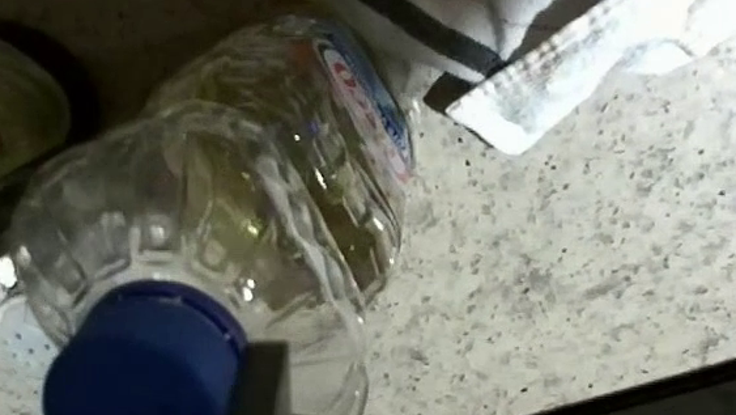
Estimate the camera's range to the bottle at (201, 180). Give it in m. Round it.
approx. 0.22 m
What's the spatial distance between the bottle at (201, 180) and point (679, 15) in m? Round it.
approx. 0.21 m
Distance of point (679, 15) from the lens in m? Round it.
approx. 0.36 m
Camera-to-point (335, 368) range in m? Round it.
approx. 0.24 m
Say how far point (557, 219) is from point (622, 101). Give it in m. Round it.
approx. 0.06 m
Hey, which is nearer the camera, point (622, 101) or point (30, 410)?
point (622, 101)
